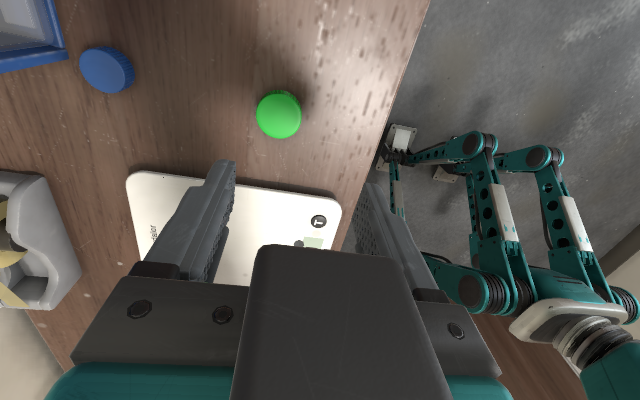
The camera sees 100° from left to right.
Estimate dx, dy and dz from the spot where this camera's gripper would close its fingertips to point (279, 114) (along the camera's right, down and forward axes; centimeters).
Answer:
(-2.3, -7.1, 8.1)

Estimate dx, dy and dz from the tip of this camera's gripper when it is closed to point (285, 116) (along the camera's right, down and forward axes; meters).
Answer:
(-0.018, -0.069, 0.082)

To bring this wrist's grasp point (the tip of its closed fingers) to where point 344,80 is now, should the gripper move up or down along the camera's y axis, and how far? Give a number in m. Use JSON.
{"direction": "up", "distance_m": 0.101}

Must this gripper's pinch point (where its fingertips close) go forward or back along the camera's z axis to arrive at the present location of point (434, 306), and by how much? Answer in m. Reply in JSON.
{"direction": "back", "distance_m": 0.079}

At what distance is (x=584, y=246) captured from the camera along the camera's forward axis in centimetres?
62.1

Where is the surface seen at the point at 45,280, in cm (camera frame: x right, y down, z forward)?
(-32.1, 9.4, 31.8)

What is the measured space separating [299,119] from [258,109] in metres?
0.04

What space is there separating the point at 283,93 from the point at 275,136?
0.126 ft

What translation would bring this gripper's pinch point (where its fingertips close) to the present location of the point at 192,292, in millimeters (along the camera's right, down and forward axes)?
(-19, 27, -91)

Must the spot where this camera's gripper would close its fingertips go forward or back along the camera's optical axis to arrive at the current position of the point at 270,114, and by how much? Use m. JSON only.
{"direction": "forward", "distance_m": 0.080}

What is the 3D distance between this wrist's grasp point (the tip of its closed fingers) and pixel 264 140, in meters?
0.13

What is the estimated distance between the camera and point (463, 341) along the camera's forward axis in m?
0.07

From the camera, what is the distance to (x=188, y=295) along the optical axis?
0.215 feet

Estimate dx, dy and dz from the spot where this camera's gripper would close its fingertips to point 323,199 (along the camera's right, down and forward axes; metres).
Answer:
(0.016, 0.004, 0.132)

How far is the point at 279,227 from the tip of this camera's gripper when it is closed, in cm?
15.7

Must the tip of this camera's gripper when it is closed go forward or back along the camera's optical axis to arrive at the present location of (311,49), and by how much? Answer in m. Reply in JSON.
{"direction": "forward", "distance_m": 0.066}

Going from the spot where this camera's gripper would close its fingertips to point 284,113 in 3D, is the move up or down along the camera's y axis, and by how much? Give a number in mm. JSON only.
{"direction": "up", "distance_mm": 71}

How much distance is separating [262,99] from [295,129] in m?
0.04

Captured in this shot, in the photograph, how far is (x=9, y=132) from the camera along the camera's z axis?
9.69 inches

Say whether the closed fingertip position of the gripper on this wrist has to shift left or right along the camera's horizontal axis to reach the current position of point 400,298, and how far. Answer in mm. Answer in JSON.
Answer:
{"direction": "right", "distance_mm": 27}
